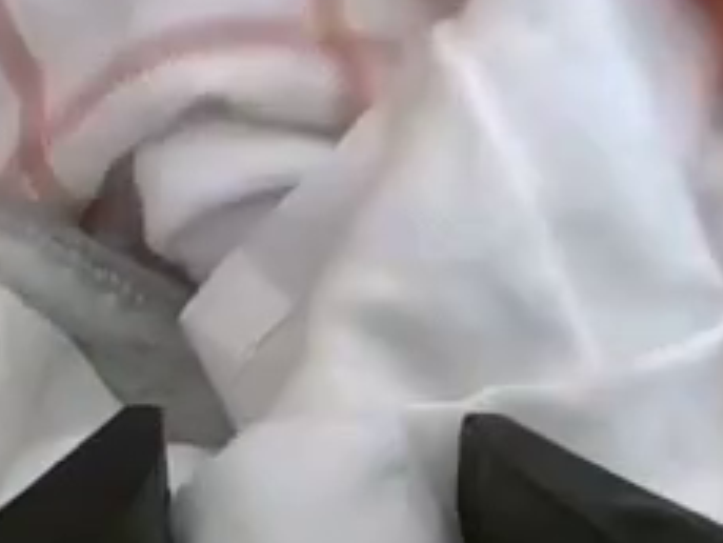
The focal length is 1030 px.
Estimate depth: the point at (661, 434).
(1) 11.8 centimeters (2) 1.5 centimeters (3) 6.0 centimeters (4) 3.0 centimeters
1
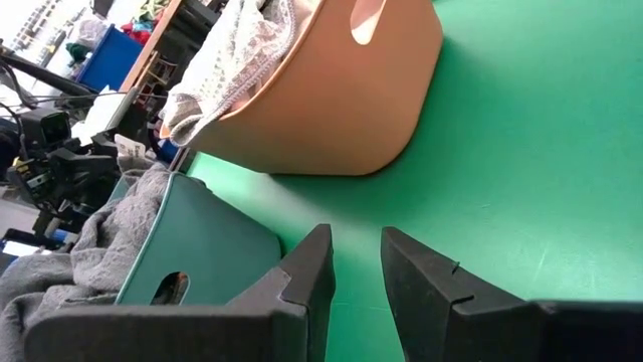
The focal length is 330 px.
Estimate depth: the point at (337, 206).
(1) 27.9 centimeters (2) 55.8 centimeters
1
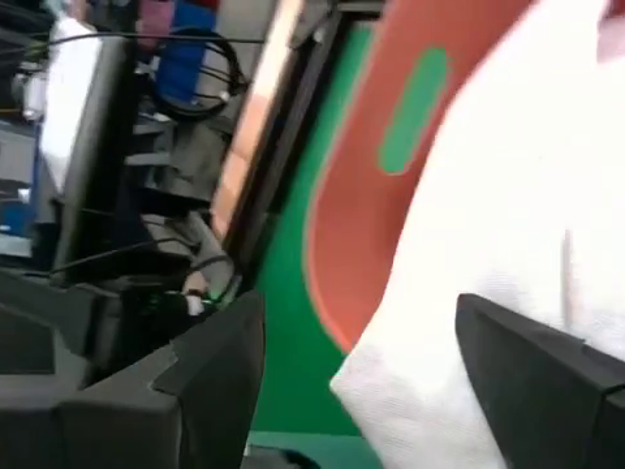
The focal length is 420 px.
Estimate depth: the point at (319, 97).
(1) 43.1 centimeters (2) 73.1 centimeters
1
